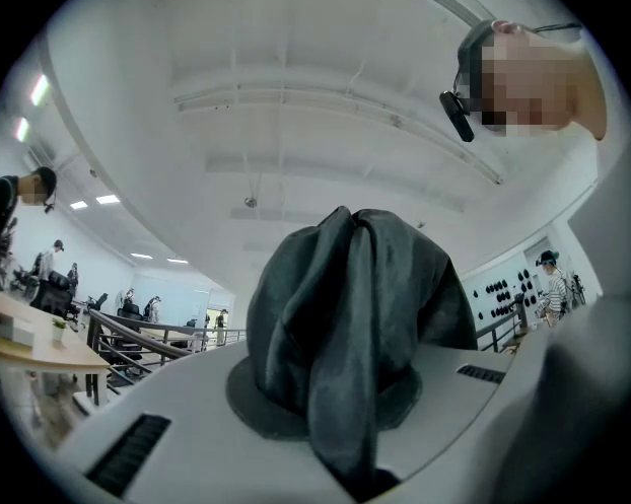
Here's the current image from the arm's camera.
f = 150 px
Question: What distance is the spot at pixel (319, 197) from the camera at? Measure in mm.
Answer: 3140 millimeters

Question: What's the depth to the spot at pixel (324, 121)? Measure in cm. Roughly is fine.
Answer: 168 centimeters

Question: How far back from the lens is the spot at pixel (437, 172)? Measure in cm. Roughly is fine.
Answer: 225 centimeters

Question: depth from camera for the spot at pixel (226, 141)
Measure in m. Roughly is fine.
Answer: 1.84 meters

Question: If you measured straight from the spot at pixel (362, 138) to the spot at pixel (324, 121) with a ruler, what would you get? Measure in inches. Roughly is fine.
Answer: 24 inches

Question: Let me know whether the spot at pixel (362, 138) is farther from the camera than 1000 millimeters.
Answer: yes

